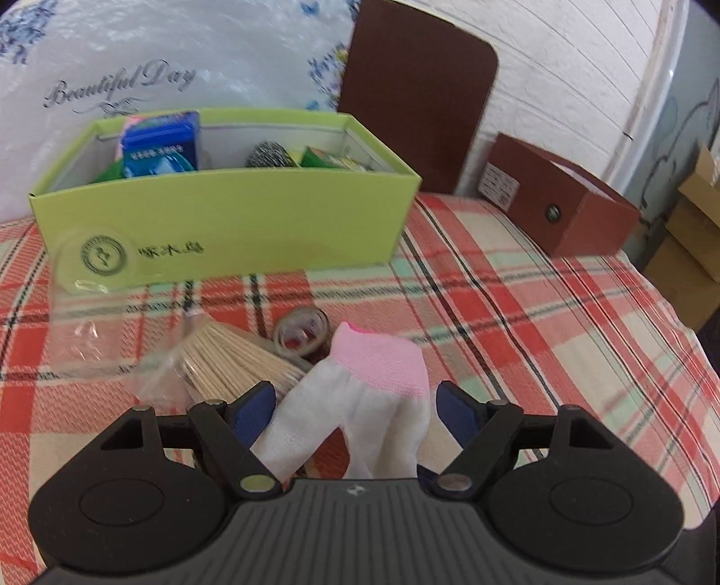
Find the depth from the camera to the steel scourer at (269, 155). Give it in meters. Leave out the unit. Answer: 0.265
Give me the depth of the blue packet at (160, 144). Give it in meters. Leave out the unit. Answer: 0.173
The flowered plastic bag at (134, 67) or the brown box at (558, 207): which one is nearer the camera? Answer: flowered plastic bag
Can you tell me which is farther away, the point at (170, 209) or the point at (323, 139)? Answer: point at (323, 139)
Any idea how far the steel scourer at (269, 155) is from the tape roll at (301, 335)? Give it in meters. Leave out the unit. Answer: 0.169
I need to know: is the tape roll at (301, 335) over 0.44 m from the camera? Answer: no
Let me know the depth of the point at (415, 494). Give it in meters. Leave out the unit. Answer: 0.057
